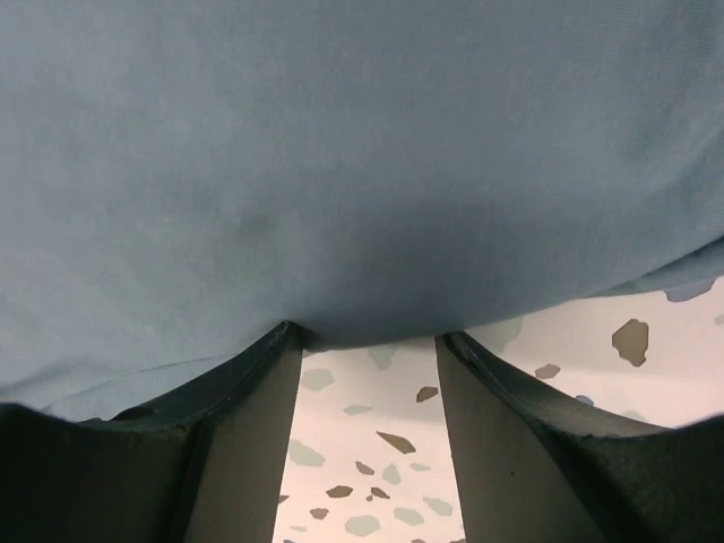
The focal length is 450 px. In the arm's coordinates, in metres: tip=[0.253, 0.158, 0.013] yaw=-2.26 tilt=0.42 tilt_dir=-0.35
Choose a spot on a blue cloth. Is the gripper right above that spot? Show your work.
Blue cloth: pixel (368, 172)
Where the gripper would land: (367, 331)
Offset right in the picture ≈ 0.002 m
Offset up in the picture ≈ 0.055 m
Picture right, in the arm's axes = (cos(yaw), sin(yaw)) = (cos(-2.26), sin(-2.26)) = (-0.636, -0.772)
Picture up, in the arm's axes = (-sin(yaw), cos(yaw)) = (0.772, -0.636)
Move = offset right · picture right + offset up · picture up = 0.002 · (-0.636, -0.772) + 0.055 · (0.772, -0.636) = (0.041, -0.037) m
Goal = tip + move = (0.253, 0.158) + (0.041, -0.037) = (0.294, 0.121) m
Length of the move = √(0.041² + (-0.037)²) = 0.055 m
Lined up (within 0.02 m)? 0.055 ≥ 0.02, so no
